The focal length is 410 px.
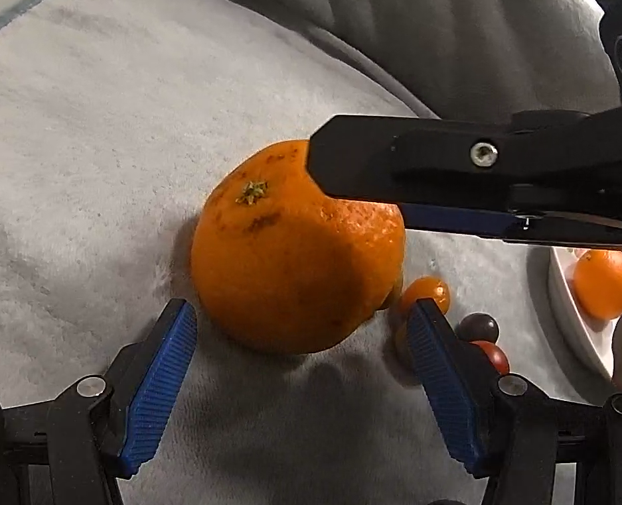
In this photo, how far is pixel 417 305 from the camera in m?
0.115

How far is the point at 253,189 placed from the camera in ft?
0.384

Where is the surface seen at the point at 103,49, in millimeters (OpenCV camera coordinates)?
(-109, -103, 173)

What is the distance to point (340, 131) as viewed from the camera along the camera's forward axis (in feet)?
0.278

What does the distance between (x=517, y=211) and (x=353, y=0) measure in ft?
0.954

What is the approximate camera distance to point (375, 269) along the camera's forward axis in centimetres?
11.7

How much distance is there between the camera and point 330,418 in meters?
0.143

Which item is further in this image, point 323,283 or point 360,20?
point 360,20

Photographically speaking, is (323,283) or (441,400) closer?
(441,400)

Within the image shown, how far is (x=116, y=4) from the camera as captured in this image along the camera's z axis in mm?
196

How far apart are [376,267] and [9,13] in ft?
0.738

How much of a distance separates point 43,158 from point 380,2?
0.277 m

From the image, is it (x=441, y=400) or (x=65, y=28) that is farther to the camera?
(x=65, y=28)

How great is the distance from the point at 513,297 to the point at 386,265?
19.4 cm

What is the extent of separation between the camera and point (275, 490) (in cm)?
11.7

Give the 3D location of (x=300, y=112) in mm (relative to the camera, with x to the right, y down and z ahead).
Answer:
(-6, -85, 239)

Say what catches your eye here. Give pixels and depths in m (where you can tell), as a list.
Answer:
- small tangerine (604, 282): 0.298 m
- white plate (575, 323): 0.248 m
- grey blanket (11, 171): 0.117 m
- red tomato (493, 356)
- kumquat (426, 293)
- large orange (293, 250): 0.109 m

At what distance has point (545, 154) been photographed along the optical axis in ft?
0.193
